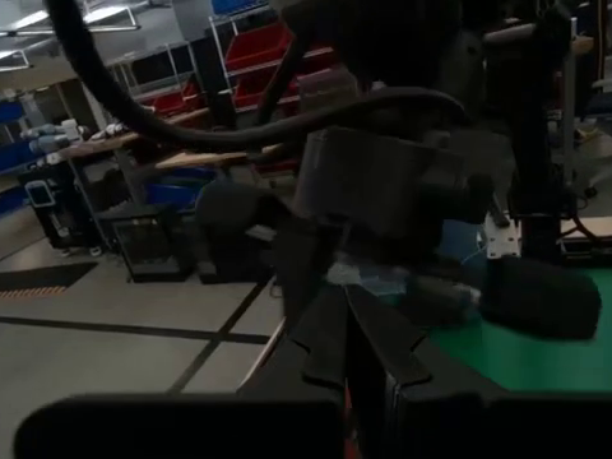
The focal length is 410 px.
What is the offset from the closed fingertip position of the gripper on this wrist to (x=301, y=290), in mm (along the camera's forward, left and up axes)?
(89, 11, -9)

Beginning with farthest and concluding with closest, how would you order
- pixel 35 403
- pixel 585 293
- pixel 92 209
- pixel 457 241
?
pixel 92 209
pixel 35 403
pixel 457 241
pixel 585 293

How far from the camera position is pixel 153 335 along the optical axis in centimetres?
234.1

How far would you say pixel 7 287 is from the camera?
11.551ft

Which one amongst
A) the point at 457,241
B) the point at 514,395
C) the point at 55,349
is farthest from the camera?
the point at 55,349

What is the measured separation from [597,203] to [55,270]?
13.932 ft

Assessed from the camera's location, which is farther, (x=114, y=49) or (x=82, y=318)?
(x=114, y=49)

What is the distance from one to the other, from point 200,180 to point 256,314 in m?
1.451

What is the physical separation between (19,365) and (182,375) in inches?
45.19

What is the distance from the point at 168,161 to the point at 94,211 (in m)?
1.040

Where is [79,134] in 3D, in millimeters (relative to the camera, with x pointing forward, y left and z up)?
(3542, 1968, 825)

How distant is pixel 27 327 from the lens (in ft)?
9.070

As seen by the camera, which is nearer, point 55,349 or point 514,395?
point 514,395

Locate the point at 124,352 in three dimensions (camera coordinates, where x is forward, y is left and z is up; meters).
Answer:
(2.243, 1.002, -0.679)

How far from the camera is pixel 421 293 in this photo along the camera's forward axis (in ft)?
0.608

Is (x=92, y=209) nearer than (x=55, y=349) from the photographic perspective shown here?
No

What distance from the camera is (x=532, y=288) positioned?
6.59 inches

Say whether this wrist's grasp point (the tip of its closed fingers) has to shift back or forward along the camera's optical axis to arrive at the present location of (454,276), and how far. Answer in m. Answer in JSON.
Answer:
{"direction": "forward", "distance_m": 0.080}

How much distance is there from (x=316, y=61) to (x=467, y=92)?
11.620 ft

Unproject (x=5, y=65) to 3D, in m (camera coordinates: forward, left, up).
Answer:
(4.944, 3.666, 1.999)

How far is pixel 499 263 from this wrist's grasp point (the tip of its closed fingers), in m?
0.098

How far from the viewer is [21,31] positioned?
487.7 centimetres

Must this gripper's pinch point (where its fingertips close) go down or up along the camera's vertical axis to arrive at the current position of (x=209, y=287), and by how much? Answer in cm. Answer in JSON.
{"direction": "down", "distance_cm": 36.9}

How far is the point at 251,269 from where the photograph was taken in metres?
2.674

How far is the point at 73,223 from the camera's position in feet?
12.255

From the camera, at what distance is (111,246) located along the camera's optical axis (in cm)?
370.2

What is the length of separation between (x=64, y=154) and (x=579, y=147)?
4.110 meters
